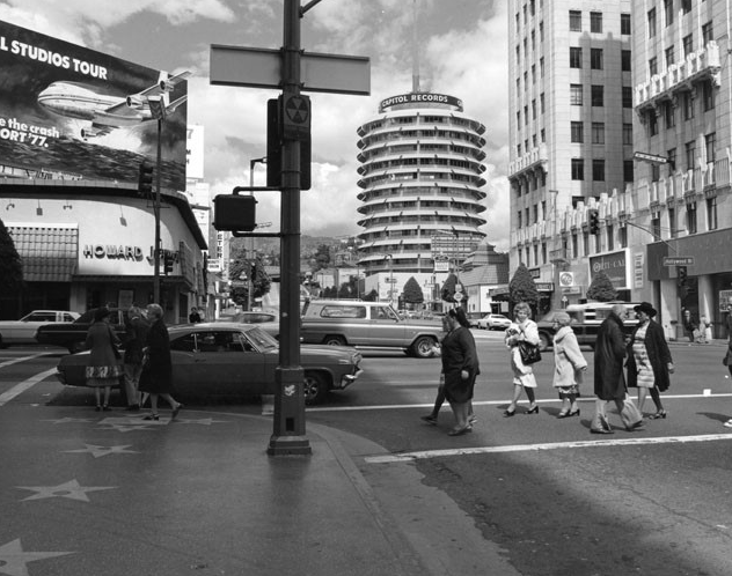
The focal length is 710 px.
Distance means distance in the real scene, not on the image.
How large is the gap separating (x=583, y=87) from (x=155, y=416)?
59.7 m

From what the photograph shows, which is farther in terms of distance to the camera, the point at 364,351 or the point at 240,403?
the point at 364,351

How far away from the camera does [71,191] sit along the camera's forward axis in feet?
129

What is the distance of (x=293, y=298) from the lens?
7.88 m

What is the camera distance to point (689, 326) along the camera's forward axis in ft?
127

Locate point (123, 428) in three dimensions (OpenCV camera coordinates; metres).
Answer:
(-3.38, 1.96, 9.82)

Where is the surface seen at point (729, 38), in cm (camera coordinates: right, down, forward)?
(2073, -1425, 4117)

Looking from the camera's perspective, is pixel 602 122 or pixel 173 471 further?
pixel 602 122

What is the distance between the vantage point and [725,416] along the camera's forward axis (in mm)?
11346

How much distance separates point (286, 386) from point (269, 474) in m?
1.16

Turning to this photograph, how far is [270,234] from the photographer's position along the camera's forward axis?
27.2 feet

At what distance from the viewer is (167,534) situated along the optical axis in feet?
16.6

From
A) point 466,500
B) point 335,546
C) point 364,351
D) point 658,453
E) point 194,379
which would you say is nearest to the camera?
point 335,546

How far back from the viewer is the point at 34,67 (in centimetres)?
4402

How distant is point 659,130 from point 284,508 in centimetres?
4940

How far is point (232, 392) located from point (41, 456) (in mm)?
5276

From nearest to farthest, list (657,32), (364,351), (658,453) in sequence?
(658,453)
(364,351)
(657,32)

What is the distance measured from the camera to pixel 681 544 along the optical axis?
5.29 m

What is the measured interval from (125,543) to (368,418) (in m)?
7.01

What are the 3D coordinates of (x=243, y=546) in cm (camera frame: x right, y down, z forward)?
(-84, 178, 485)

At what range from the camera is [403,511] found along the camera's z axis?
6187 mm

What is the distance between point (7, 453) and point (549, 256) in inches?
2362

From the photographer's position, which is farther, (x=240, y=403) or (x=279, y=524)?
(x=240, y=403)
